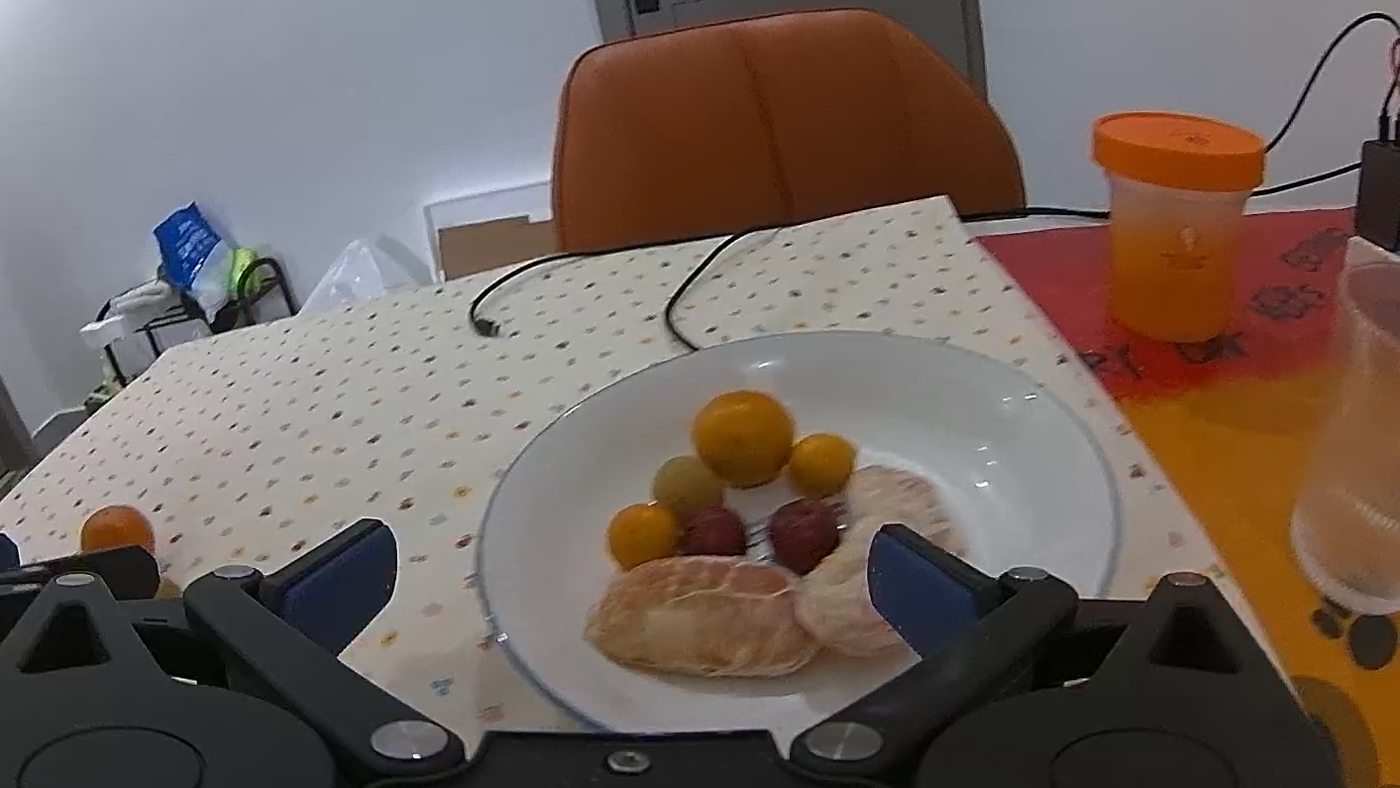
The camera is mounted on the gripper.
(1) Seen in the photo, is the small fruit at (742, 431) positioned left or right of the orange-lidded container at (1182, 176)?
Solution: left
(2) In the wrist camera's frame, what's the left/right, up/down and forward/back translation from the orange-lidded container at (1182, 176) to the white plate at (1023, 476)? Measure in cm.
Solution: left by 12.6 centimeters; down by 12.6 centimeters; back by 4.4 centimeters
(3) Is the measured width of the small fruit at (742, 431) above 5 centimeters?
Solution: no
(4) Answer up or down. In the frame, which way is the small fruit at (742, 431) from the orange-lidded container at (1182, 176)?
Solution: down
